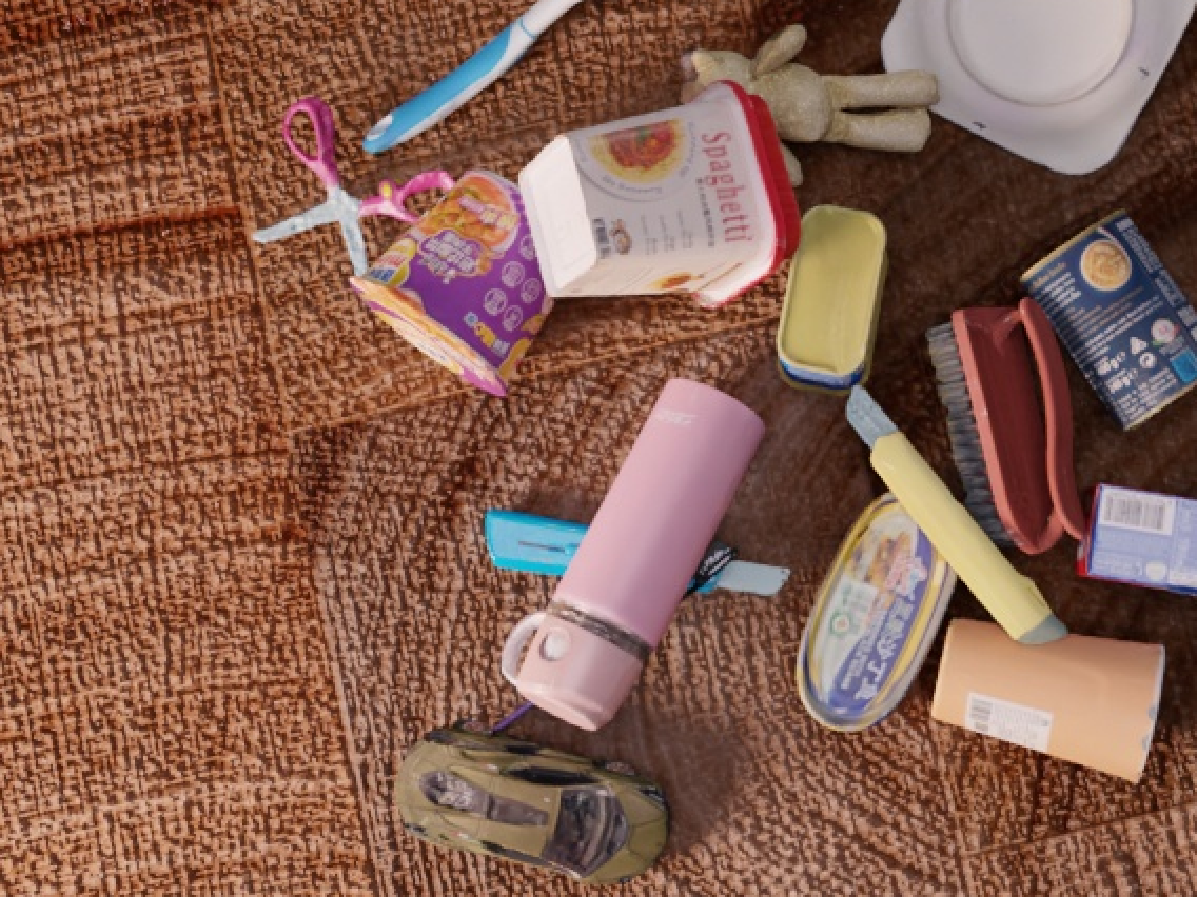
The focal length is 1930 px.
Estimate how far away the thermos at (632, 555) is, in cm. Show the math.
Opposite edges: (729, 396), (543, 710)
True size across the view ≈ 20.8 cm
Size in the image = √((729 − 543)² + (710 − 396)²) = 365 px
Depth = focal length × true size / size in the image = 1930 × 20.8 / 365 = 110.0 cm
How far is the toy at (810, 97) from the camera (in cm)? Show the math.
Opposite edges: (684, 56), (924, 147)
True size across the view ≈ 15.4 cm
Size in the image = √((924 − 684)² + (147 − 56)²) = 257 px
Depth = focal length × true size / size in the image = 1930 × 15.4 / 257 = 115.6 cm
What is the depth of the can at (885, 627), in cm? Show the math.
Opposite edges: (919, 529), (821, 725)
True size across the view ≈ 12.7 cm
Size in the image = √((919 − 821)² + (725 − 529)²) = 219 px
Depth = focal length × true size / size in the image = 1930 × 12.7 / 219 = 111.9 cm
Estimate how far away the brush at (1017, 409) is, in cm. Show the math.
Opposite edges: (984, 307), (1043, 553)
True size across the view ≈ 14.6 cm
Size in the image = √((1043 − 984)² + (553 − 307)²) = 253 px
Depth = focal length × true size / size in the image = 1930 × 14.6 / 253 = 111.4 cm
